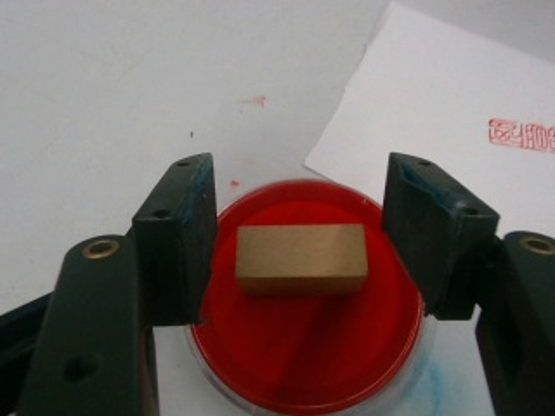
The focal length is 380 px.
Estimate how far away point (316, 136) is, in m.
0.163
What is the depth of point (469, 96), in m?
0.169
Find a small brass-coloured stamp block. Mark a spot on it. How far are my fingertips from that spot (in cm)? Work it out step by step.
Where the fingertips would meet: pixel (297, 191), depth ≈ 10.8 cm
Small brass-coloured stamp block: pixel (302, 259), depth ≈ 9.5 cm
Forward = object depth - fingertip depth = 9.5 - 10.8 = -1.3 cm
Right of the fingertips ≈ 0.1 cm
Down from the fingertips ≈ 1.8 cm
Distance = sqrt(forward^2 + right^2 + down^2) = sqrt((-1.3)^2 + 0.1^2 + 1.8^2) = 2.2 cm
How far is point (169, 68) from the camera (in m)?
0.183
